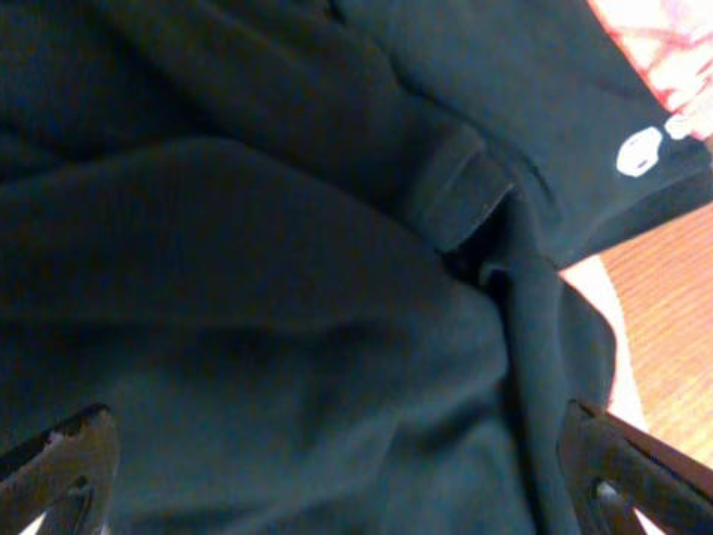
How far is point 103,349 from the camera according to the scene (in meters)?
0.13

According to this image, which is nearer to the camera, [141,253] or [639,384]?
[141,253]

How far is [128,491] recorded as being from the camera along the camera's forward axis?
12.3 cm

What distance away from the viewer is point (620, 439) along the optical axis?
0.08 m

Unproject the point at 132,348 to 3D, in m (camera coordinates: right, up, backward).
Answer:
(-0.063, -0.023, -0.133)

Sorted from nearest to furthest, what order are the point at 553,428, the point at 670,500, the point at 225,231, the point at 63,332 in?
the point at 670,500
the point at 63,332
the point at 225,231
the point at 553,428

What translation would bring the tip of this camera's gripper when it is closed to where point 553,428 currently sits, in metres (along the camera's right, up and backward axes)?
(0.078, -0.026, -0.087)

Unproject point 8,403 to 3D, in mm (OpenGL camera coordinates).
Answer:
(-90, -35, -119)

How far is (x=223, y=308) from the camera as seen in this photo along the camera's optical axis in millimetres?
144

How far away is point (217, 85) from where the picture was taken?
0.510 ft

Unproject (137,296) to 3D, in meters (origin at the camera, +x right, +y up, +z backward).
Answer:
(-0.064, -0.008, -0.138)

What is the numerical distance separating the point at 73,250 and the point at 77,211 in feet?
0.04

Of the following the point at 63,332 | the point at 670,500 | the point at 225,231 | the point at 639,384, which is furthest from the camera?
the point at 639,384

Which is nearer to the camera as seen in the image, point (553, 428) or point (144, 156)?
point (144, 156)

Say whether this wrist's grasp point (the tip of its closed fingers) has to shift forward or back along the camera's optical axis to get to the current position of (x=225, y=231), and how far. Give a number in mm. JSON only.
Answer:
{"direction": "forward", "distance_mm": 55}

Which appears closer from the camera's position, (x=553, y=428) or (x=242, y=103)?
(x=242, y=103)

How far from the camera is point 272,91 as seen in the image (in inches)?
6.35

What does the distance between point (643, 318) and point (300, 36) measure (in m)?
0.20

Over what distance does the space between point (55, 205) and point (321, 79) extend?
9.5cm

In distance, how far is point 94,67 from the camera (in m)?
0.15

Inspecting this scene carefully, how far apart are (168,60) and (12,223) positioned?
6.9cm

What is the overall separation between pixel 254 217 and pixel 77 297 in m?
0.06

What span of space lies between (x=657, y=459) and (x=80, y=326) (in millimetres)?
135

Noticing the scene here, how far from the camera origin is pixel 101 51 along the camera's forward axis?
147 mm

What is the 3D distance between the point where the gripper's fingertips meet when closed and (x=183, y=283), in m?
0.07

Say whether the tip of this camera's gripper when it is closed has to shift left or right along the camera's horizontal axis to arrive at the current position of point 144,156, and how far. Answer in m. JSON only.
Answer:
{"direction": "left", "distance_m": 0.061}

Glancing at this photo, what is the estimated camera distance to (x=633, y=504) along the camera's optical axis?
7.1 centimetres
